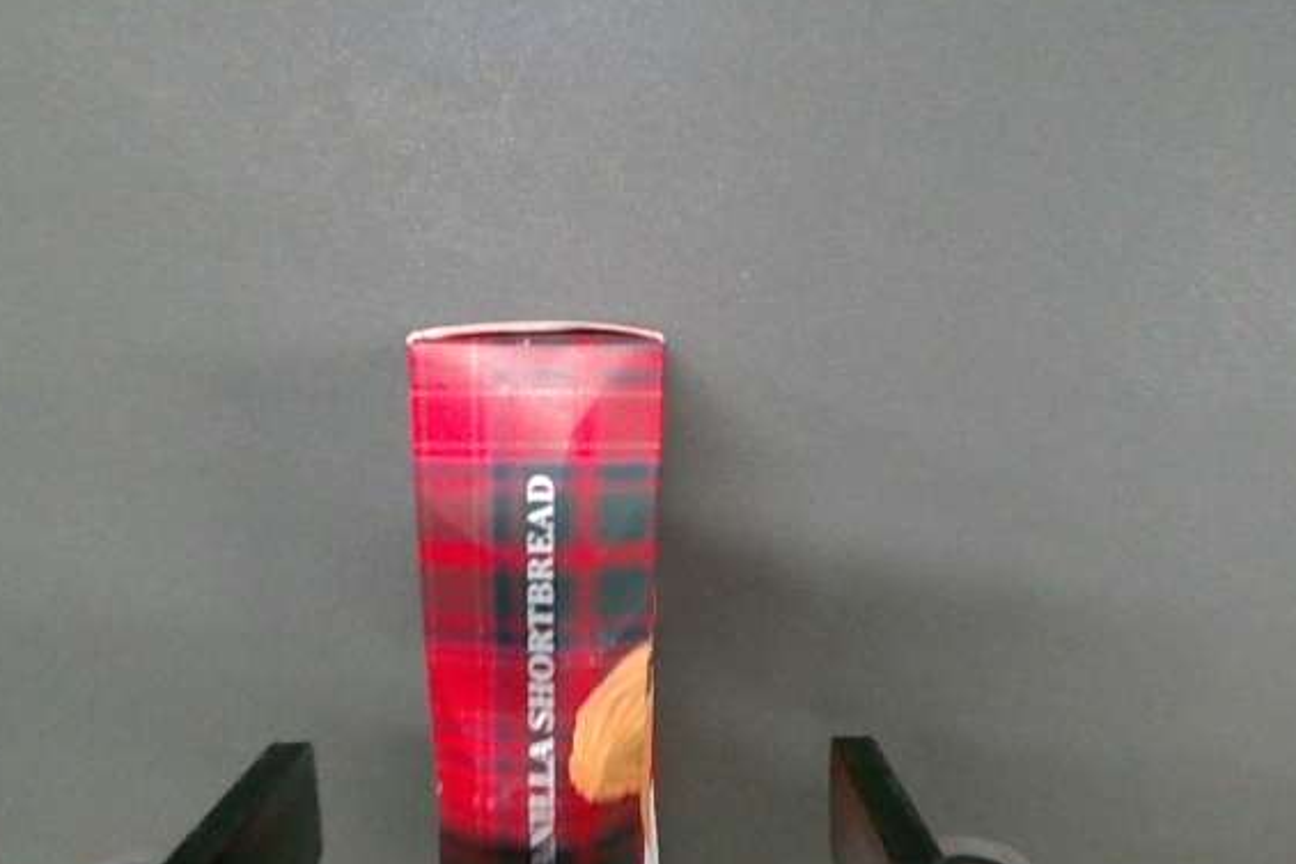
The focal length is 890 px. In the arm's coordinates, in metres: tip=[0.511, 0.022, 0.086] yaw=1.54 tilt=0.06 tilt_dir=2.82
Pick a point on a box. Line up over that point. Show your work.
Box: pixel (540, 587)
Where the gripper would land: (566, 745)
Error right in the image: about -0.002 m
Error up in the image: about 0.034 m
Image right, in the arm's axes = (cos(yaw), sin(yaw)) = (cos(1.54), sin(1.54)) = (0.031, 1.000)
Image up, in the arm's axes = (-sin(yaw), cos(yaw)) = (-1.000, 0.031)
Move = error right * image right + error up * image up = -0.002 * (0.031, 1.000) + 0.034 * (-1.000, 0.031) = (-0.034, -0.001) m
Target = tip + move = (0.511, 0.022) + (-0.034, -0.001) = (0.477, 0.021) m
Length of the move = sqrt((-0.034)^2 + (-0.001)^2) = 0.034 m
Lined up already (within 0.02 m)? 0.034 >= 0.02, so no
